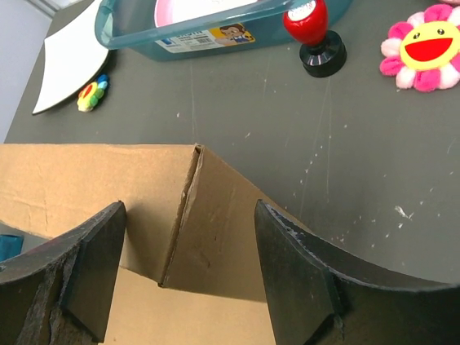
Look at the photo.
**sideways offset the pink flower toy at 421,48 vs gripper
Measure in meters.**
0.182 meters to the right or so.

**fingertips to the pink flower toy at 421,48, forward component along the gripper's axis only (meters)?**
About 0.154 meters, forward only.

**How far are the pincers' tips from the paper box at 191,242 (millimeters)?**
Around 18 millimeters to the paper box at 191,242.

